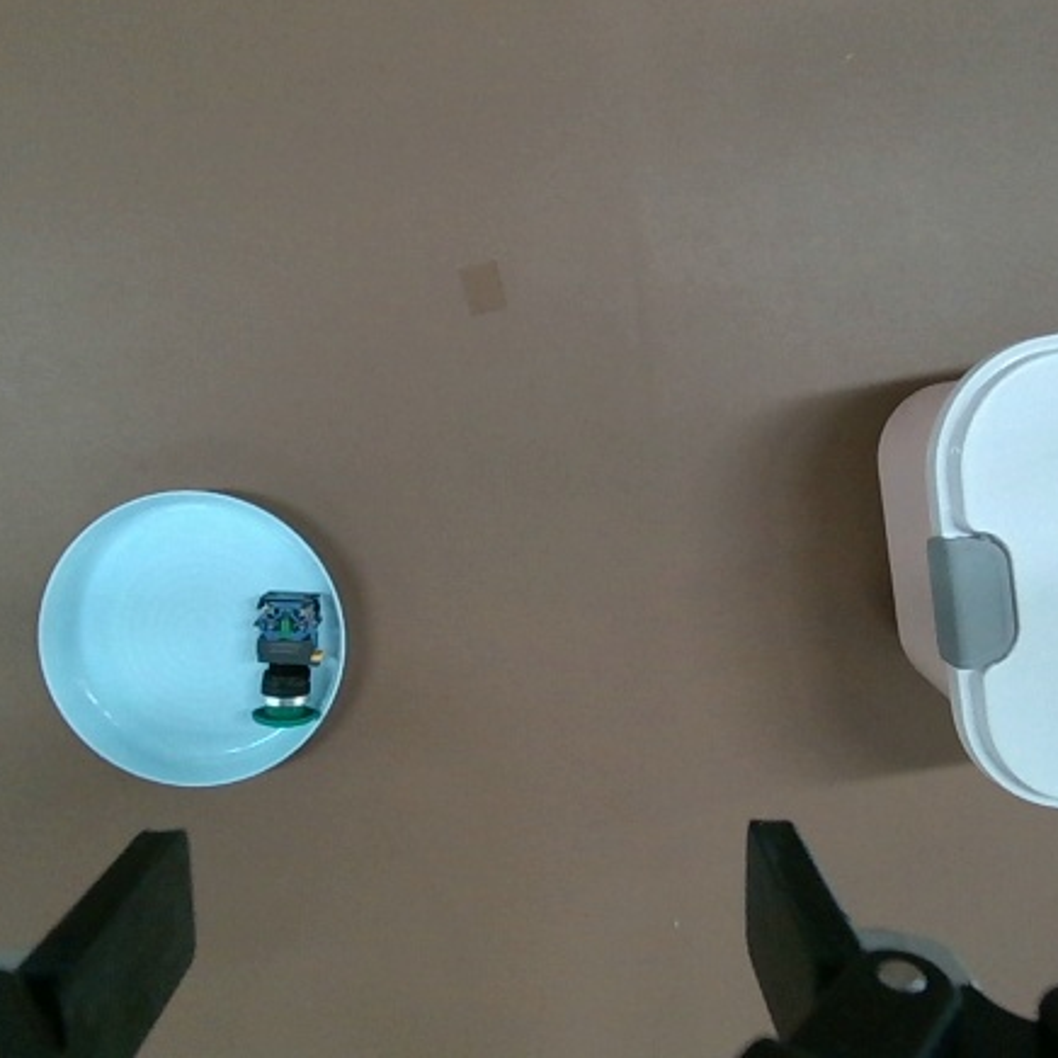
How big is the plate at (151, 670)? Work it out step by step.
Real span ~ 18.4 cm
Edges: (40, 638), (343, 638)
Span in pixels = 343 - 40 = 303 px
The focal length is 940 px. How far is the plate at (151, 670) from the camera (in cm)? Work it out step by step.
Distance = focal length * real span / span in pixels = 940 * 18.4 / 303 = 57.1 cm
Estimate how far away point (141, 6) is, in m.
0.555
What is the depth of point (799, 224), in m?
0.584
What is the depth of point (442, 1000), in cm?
62.3
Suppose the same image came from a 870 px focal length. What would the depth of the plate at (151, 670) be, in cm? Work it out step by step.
Distance = focal length * real span / span in pixels = 870 * 18.4 / 303 = 52.8 cm
